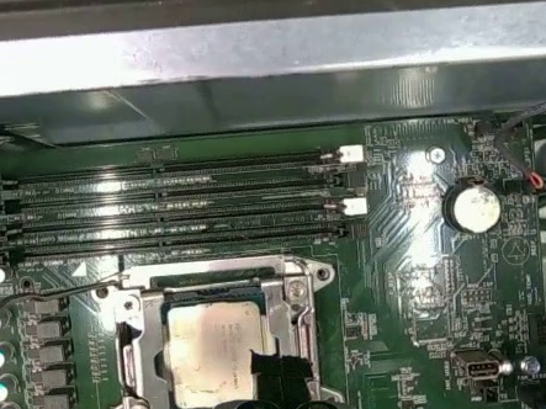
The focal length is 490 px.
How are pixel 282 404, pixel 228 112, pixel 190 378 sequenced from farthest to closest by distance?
pixel 190 378
pixel 228 112
pixel 282 404

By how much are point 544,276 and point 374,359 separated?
0.09 meters

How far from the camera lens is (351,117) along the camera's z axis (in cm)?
20.1

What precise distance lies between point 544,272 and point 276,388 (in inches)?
6.42

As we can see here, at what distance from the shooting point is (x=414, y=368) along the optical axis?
219mm

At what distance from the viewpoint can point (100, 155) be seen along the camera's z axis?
204mm

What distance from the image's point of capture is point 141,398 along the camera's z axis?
0.21 m

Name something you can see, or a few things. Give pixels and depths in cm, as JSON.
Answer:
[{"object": "round coin battery", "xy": [472, 206], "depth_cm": 21.1}, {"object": "cpu", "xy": [208, 350], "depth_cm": 20.4}]

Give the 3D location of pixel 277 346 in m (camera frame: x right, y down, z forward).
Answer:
(0.002, 0.060, 0.207)

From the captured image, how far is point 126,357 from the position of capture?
0.20 meters

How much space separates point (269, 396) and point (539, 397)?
150 millimetres

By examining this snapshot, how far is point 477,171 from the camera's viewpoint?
217 mm

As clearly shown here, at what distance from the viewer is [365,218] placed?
20.8 cm

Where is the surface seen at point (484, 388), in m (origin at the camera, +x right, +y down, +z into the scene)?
(0.092, 0.080, 0.217)

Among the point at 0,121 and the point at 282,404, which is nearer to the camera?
the point at 282,404

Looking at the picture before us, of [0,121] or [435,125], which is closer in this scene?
[0,121]

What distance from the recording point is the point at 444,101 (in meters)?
0.18

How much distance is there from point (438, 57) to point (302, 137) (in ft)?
0.49
